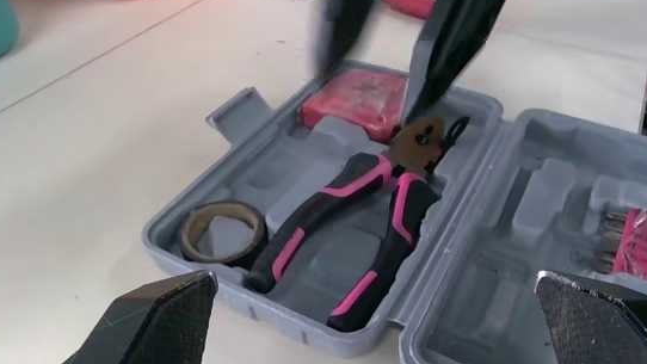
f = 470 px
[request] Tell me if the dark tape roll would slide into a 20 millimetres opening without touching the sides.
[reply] no
